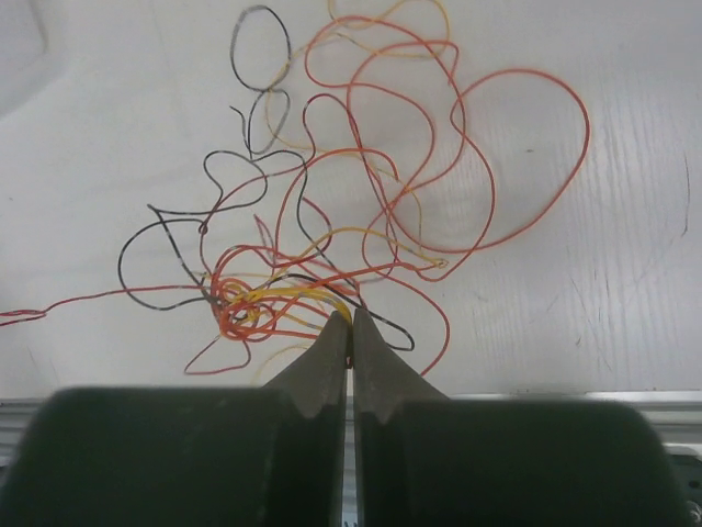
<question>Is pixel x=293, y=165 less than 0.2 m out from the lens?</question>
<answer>no</answer>
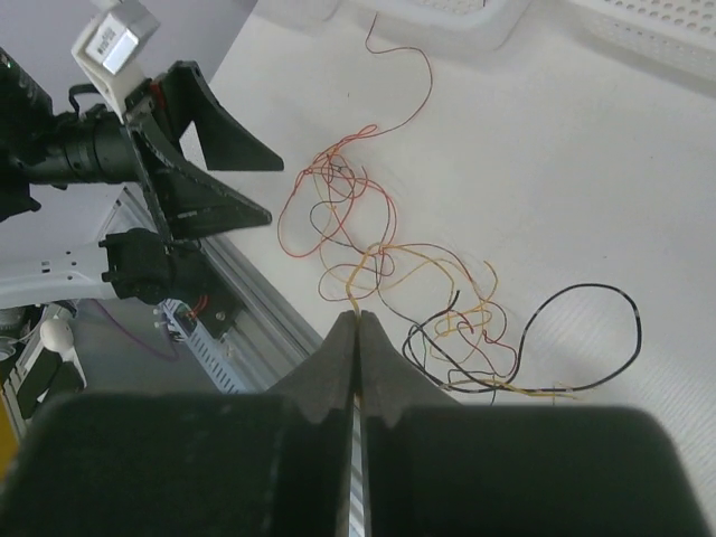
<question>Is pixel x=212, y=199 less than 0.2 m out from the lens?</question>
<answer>no</answer>
